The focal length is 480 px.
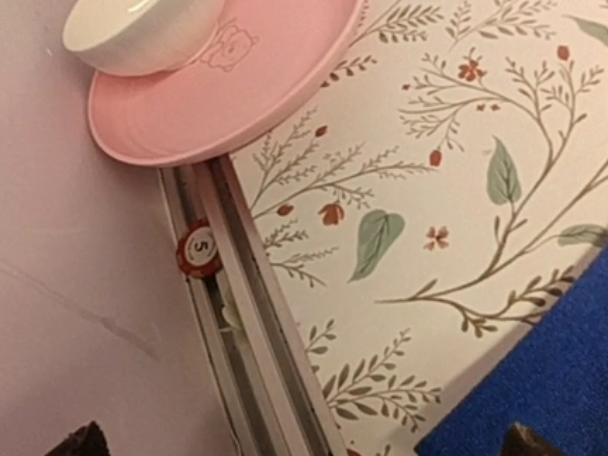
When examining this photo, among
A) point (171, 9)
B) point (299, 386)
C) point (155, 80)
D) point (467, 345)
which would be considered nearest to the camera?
point (467, 345)

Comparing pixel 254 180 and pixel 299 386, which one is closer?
pixel 299 386

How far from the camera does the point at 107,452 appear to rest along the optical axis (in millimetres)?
95

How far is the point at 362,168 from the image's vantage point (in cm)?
21.8

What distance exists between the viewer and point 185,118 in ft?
0.913

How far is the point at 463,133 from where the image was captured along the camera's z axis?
20.3 centimetres

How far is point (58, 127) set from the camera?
0.828 ft

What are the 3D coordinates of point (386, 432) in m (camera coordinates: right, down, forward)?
(0.031, 0.077, 0.167)

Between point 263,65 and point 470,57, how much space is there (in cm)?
11.7

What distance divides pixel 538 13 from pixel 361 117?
110mm

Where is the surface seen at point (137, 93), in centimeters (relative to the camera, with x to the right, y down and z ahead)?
(-11.5, -9.2, 30.8)

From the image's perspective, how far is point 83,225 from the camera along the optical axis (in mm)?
229

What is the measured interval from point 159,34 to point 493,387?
23.7cm

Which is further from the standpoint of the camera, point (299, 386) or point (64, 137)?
point (64, 137)

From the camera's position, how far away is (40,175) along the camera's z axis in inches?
8.47

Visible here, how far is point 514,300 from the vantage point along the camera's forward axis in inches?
6.56

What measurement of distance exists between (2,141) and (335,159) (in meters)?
0.163

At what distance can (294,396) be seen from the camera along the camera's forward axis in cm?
20.6

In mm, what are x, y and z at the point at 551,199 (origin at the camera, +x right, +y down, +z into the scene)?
(99, -11, 175)

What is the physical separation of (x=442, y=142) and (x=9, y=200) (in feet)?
0.640

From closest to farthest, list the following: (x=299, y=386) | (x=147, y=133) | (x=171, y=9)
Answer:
(x=299, y=386)
(x=171, y=9)
(x=147, y=133)

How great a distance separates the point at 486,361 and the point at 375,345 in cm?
4.4
